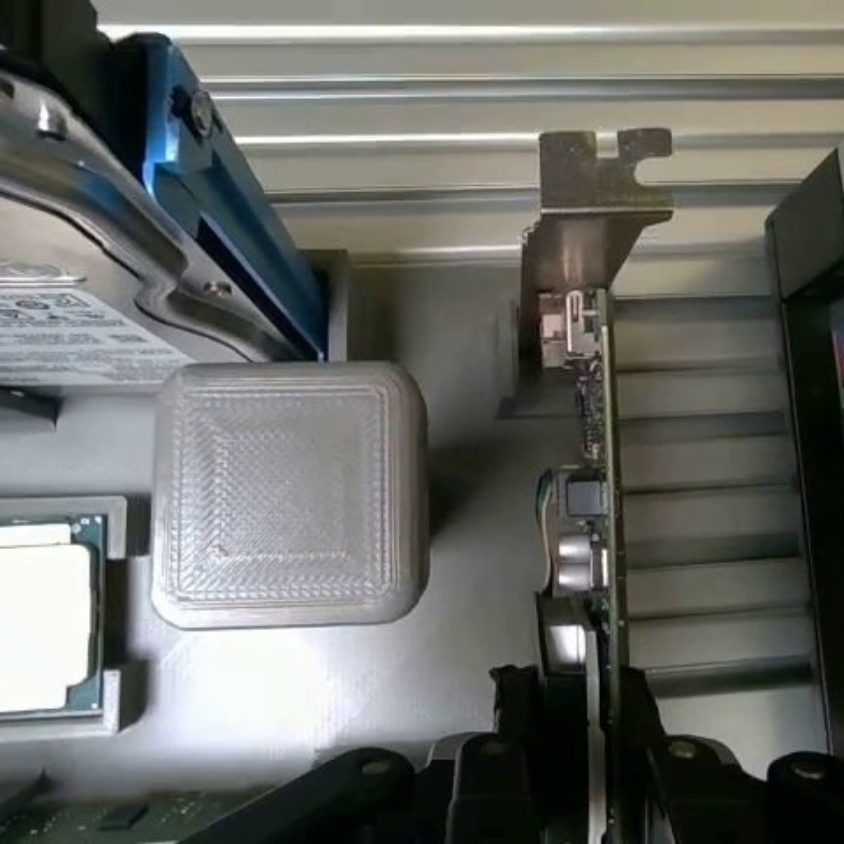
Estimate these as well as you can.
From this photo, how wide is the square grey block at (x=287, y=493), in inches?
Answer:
1.2 inches
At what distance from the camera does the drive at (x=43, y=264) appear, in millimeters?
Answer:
105 millimeters
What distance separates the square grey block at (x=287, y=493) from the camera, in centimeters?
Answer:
7.3 centimeters
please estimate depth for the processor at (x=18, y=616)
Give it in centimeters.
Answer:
18.5 centimeters
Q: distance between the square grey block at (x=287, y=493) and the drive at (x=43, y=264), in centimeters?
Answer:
6.6 centimeters
